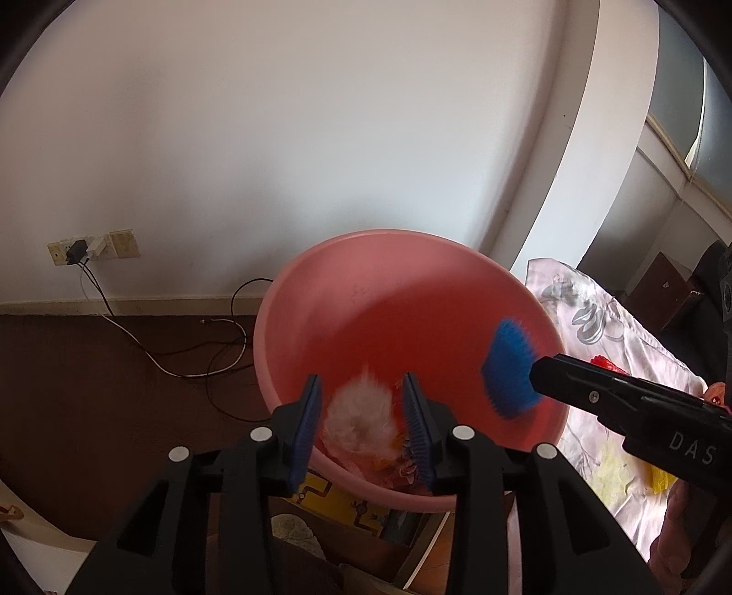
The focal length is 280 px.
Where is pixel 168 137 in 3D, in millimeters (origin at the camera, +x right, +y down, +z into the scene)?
(-415, -364, 403)

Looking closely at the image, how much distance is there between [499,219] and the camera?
0.68 m

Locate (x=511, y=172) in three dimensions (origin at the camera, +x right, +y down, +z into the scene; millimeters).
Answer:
(366, -344, 573)

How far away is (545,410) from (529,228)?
1.869ft

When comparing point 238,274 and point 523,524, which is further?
point 238,274

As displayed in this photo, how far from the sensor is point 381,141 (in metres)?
0.51

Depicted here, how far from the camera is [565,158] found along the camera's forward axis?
429 mm

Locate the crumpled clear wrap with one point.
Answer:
(359, 418)

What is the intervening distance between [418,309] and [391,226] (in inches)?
17.01

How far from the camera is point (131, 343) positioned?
2.170 ft

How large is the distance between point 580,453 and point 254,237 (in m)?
0.72

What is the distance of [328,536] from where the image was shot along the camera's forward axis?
463 mm

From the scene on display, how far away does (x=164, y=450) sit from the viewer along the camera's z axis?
0.51m

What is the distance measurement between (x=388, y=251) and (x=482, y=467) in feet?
0.72

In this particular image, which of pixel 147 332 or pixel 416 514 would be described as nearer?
pixel 416 514

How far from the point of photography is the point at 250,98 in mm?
395

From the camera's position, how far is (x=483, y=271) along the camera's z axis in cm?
24.4

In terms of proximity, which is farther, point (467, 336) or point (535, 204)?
point (535, 204)
